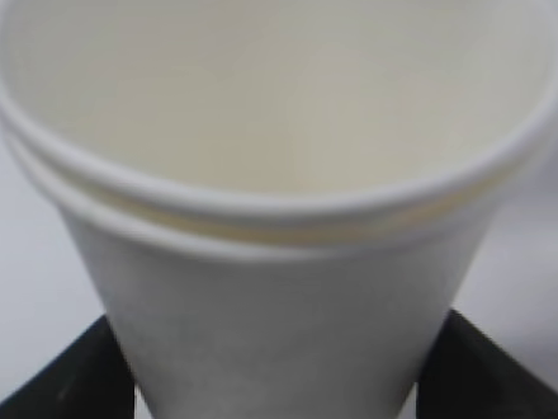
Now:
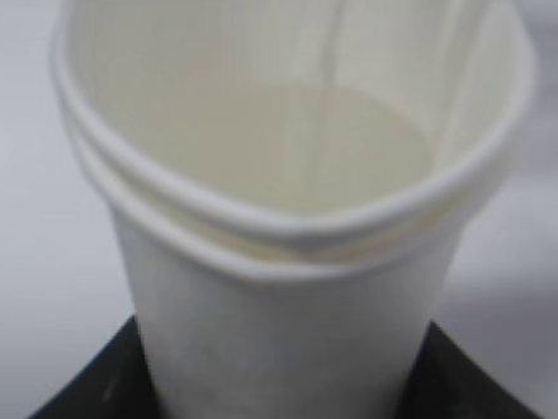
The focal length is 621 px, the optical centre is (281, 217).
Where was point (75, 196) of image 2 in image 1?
[44, 285]
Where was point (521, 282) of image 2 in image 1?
hidden
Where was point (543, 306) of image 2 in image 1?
hidden
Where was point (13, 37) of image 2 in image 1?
out of view
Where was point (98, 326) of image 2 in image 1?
hidden
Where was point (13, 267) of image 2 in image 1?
out of view
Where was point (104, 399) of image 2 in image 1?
on the gripper
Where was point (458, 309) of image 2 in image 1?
hidden
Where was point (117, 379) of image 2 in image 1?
on the gripper
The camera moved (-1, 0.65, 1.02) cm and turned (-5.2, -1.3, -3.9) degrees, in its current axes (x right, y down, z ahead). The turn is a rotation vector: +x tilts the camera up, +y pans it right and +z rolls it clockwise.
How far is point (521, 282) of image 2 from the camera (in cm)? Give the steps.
In image 1: hidden, so can't triangulate
Estimated depth ≈ 21.6 cm
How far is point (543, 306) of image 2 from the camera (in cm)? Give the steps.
In image 1: hidden, so can't triangulate
Estimated depth ≈ 20.9 cm
